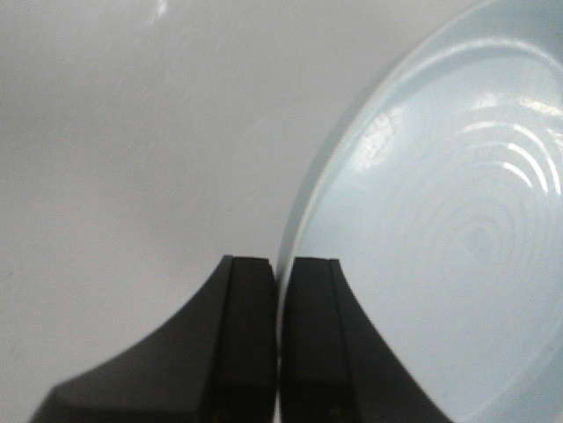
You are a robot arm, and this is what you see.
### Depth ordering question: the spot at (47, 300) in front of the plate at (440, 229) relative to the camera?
Nope.

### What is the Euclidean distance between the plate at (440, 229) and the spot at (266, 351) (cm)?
9.5 cm

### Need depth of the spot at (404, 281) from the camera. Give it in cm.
15.4 cm from the camera.

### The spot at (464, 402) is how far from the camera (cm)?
Roughly 18.2 cm from the viewpoint.

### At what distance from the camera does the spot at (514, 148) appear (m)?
The depth is 0.156 m.

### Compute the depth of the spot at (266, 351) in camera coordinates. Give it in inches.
That's 3.1 in.

